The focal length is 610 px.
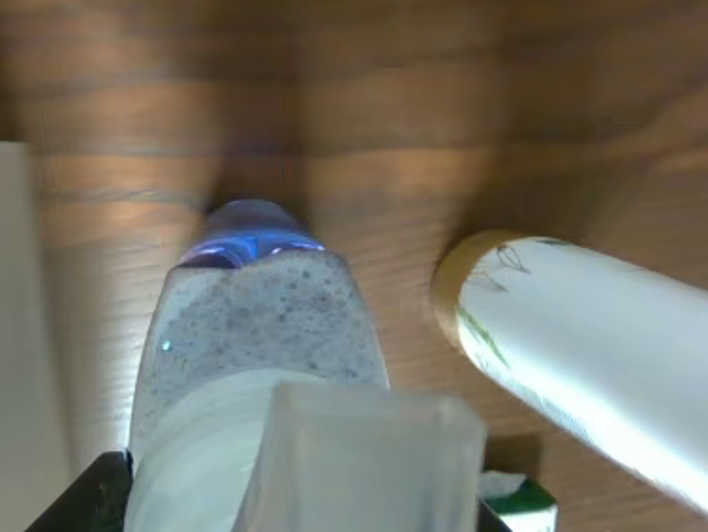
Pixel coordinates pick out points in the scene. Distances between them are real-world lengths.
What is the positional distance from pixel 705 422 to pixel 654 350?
19mm

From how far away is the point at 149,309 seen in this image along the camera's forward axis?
0.676 feet

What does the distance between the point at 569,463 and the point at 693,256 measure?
0.094m

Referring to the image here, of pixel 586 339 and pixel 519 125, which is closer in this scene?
pixel 586 339

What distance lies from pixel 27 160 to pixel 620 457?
0.613ft

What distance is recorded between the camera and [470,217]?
228 mm

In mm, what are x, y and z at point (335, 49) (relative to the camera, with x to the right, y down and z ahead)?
(-7, -72, 206)

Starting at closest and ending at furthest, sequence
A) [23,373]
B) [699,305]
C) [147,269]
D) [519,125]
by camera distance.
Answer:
[699,305], [23,373], [147,269], [519,125]

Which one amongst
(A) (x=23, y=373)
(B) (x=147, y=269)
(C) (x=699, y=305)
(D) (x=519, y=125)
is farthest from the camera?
(D) (x=519, y=125)

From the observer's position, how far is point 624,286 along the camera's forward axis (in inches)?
5.85

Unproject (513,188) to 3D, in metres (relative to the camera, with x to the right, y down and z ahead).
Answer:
(0.056, -0.027, 0.230)

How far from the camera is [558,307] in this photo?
156mm

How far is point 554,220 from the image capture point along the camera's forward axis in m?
0.236

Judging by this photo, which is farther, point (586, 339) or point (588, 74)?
point (588, 74)

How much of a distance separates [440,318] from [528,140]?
71mm

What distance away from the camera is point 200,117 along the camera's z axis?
200 mm

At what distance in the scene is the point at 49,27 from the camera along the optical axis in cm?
18.4

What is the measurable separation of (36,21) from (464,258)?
159 millimetres

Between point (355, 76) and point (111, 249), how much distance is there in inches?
4.00

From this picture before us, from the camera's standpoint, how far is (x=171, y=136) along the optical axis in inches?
7.81

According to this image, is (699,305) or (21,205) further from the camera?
(21,205)

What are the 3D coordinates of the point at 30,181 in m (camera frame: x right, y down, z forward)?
(-0.107, -0.028, 0.190)

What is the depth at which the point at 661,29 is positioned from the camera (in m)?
0.231
